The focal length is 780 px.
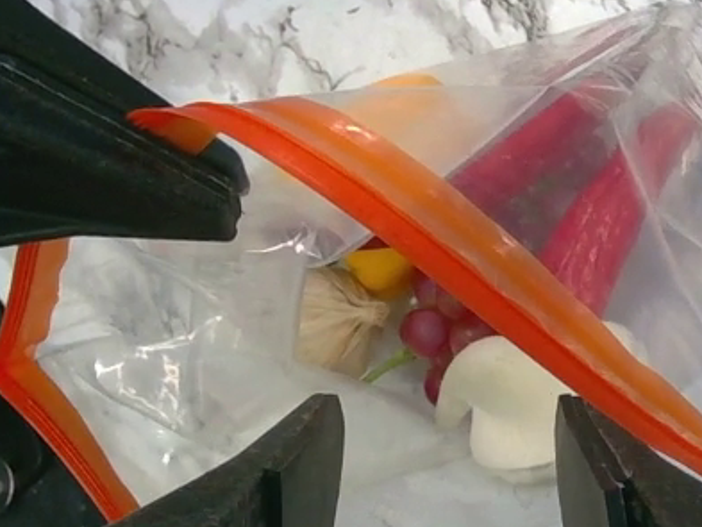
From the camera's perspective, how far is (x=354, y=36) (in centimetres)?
38.9

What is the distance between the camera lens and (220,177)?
0.455ft

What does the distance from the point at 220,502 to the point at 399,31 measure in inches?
12.60

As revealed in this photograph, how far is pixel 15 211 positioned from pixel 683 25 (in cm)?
27.4

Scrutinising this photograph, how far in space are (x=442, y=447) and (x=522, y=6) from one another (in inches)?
7.93

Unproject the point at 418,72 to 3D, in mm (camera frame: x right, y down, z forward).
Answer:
(32, -87, 361)

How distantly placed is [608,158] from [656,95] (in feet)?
0.128

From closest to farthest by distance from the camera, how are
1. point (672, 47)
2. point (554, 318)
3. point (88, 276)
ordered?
point (554, 318)
point (672, 47)
point (88, 276)

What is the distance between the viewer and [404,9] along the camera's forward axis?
380 mm

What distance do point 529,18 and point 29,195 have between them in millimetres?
269

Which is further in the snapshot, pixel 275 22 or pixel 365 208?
pixel 275 22

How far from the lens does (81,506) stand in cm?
39.6

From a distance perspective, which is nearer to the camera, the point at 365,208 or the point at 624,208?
the point at 365,208

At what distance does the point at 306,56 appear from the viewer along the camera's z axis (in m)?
0.399

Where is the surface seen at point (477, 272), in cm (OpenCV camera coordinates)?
(1.9, 0.1, 11.2)

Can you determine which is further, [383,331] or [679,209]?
[383,331]

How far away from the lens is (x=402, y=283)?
0.296 meters

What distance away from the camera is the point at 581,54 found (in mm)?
315

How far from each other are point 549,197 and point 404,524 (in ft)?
0.491

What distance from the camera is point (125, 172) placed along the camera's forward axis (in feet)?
0.427

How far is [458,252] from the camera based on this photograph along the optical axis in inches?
4.44

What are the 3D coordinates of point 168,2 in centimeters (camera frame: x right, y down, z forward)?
(-9.5, -13.9, 44.7)

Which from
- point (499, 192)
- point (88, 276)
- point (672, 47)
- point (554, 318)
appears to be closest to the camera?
point (554, 318)
